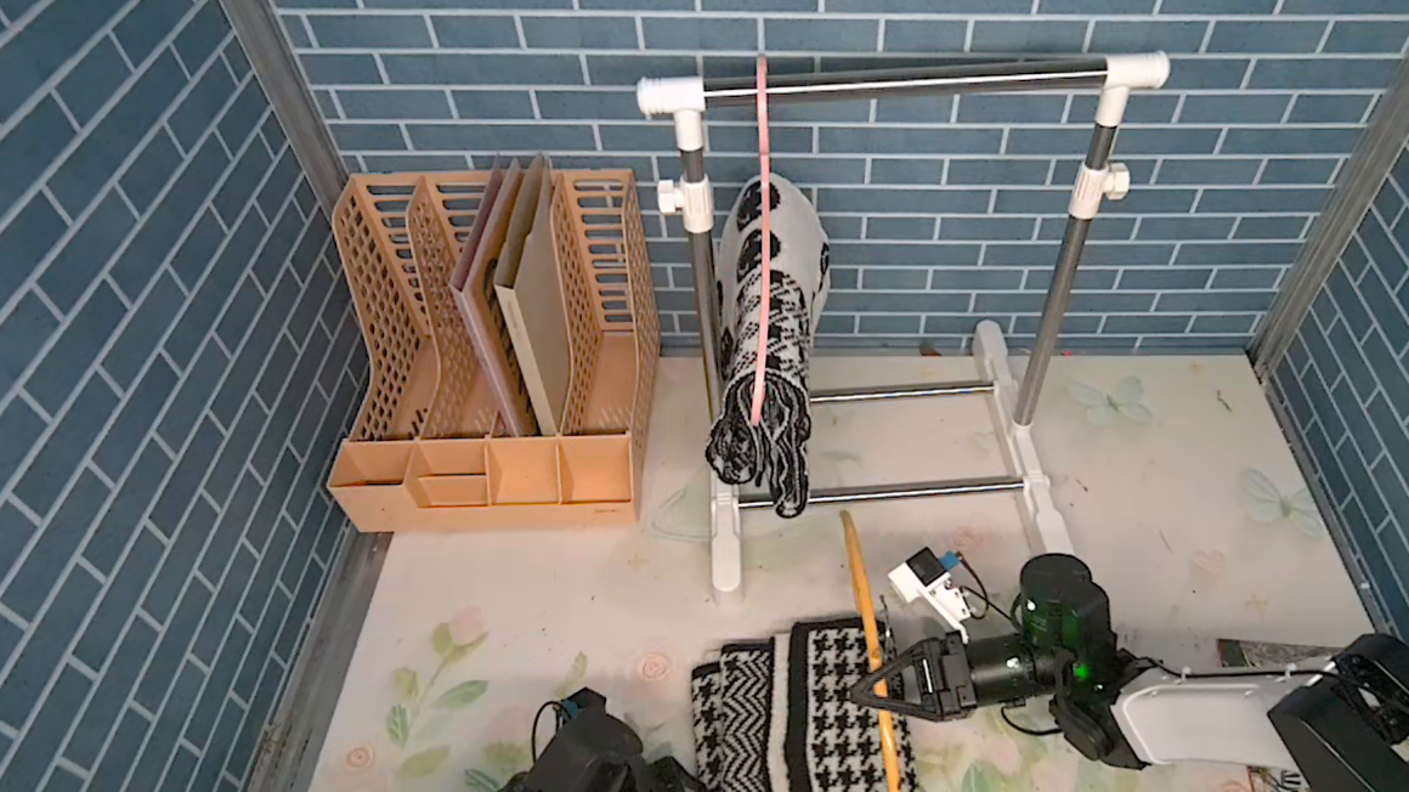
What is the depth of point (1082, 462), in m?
1.13
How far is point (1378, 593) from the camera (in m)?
1.05
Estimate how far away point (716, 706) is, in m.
0.88
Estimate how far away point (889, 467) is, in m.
1.11
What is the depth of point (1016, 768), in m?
0.88
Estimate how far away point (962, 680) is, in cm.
73.2
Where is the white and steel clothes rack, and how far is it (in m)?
(1035, 482), 1.052 m
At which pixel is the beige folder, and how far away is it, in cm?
(533, 304), 89.6 cm
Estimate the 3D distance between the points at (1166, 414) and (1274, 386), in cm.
20.6
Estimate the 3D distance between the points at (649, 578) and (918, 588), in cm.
34.8
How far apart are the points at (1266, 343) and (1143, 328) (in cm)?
16.8
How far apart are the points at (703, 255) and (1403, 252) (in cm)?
78.1
